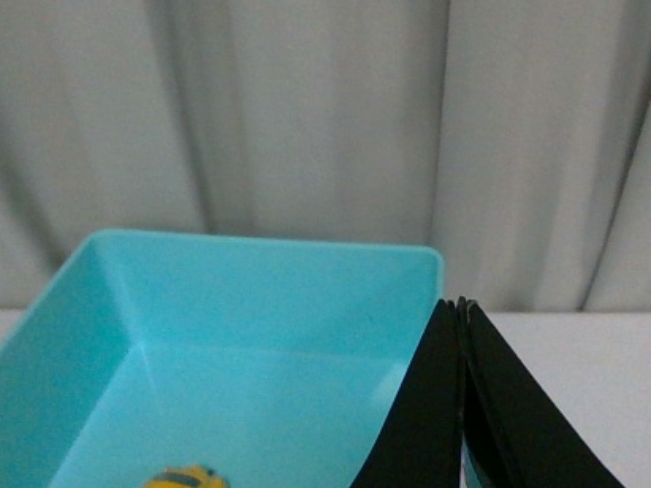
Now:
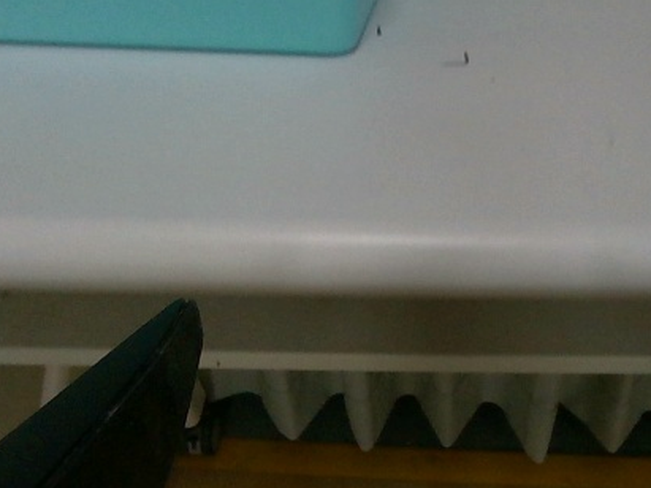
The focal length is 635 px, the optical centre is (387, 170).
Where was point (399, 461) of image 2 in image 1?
out of view
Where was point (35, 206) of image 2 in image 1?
out of view
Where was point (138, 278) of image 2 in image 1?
out of view
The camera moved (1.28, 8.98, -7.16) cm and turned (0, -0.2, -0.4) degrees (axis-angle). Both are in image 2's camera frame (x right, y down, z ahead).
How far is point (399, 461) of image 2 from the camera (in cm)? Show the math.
Same point in image 1: out of view, so can't triangulate
Estimated depth ~ 88.4 cm
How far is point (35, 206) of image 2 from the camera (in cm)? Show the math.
Same point in image 1: out of view, so can't triangulate
Estimated depth ~ 23.5 cm
